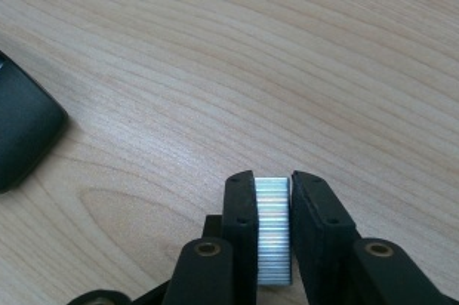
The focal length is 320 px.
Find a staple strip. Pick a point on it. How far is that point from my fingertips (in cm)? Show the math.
Where the fingertips would meet: at (270, 196), depth ≈ 11.2 cm
Staple strip: at (273, 228), depth ≈ 9.3 cm
Ahead = object depth − fingertip depth = 9.3 − 11.2 = -1.9 cm
Right of the fingertips ≈ -0.1 cm
Down from the fingertips ≈ 0.8 cm
Total distance = √(ahead² + right² + down²) = √((-1.9)² + (-0.1)² + 0.8²) = 2.1 cm
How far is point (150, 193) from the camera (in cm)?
12.0
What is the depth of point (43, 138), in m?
0.120
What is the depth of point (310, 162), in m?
0.123
